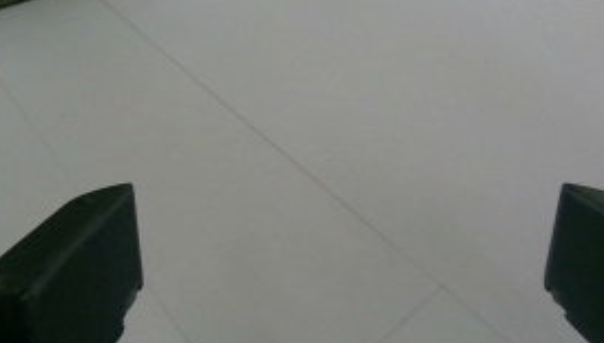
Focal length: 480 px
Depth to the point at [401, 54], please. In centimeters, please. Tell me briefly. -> In this image, the depth of the point at [401, 54] is roughly 31.6 centimeters.
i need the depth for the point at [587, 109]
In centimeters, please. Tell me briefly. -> In this image, the depth of the point at [587, 109] is roughly 28.1 centimeters.
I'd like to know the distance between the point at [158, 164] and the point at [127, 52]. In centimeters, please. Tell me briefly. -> From the point at [158, 164] to the point at [127, 52] it is 10.9 centimeters.
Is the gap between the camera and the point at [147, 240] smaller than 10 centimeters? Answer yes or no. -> No.
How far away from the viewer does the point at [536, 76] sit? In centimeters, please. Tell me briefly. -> From the lens, the point at [536, 76] is about 30.2 centimeters away.
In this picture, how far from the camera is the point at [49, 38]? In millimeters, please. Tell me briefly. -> Seen from the camera, the point at [49, 38] lies at a depth of 323 millimeters.
